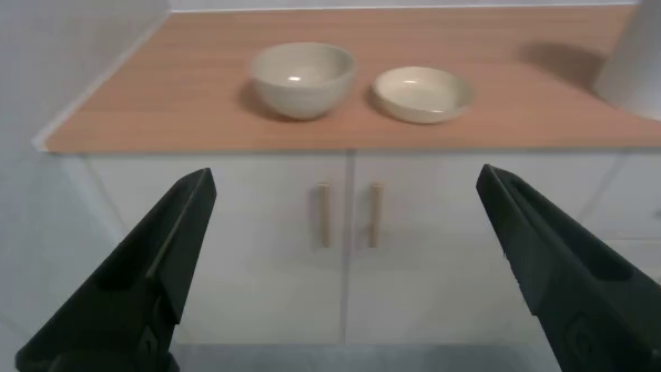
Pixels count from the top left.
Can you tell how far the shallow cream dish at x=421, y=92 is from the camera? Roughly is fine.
Approximately 22 in
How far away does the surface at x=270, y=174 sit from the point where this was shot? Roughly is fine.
Approximately 20 in
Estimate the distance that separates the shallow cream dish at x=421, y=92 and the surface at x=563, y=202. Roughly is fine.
Approximately 11 in
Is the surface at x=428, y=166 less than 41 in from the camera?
Yep
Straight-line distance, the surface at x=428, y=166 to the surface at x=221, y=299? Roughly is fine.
Approximately 20 in
